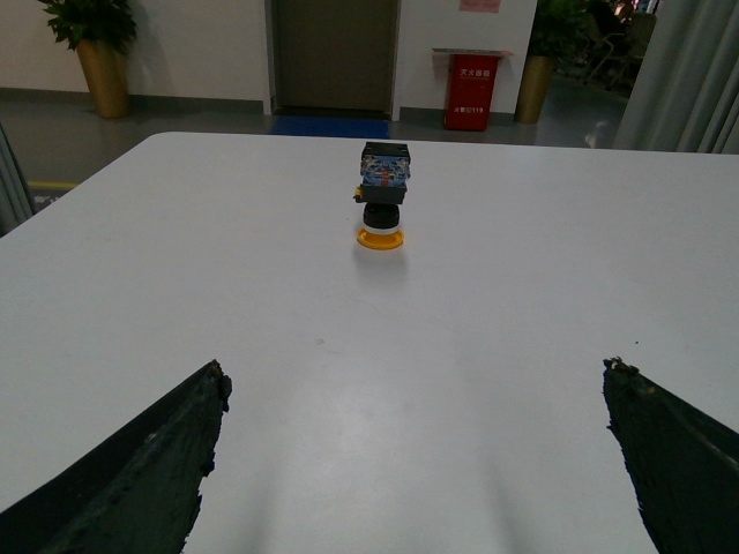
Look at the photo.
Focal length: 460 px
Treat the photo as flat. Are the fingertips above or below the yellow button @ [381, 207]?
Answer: below
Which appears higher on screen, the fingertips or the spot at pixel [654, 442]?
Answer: the fingertips
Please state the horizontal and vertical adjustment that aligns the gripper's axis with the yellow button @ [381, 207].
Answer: right 0.001 metres, down 0.061 metres
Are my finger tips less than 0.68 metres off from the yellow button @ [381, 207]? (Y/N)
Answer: Y
